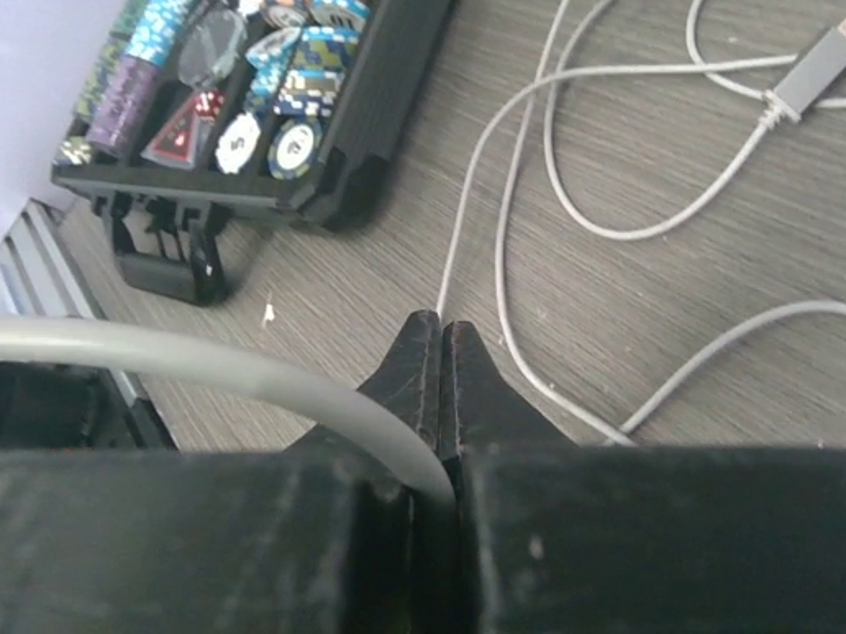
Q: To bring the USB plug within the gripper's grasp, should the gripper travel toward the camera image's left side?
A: no
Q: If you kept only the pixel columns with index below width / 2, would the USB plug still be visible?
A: no
